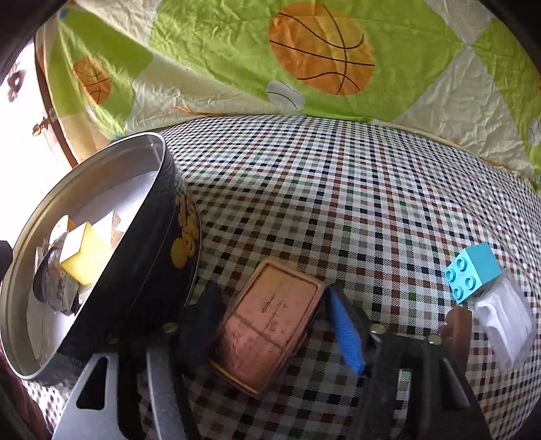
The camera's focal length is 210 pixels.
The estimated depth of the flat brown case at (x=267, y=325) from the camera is 0.097 m.
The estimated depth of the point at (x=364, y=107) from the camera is 0.268 m.
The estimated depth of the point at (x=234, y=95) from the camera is 0.311 m.
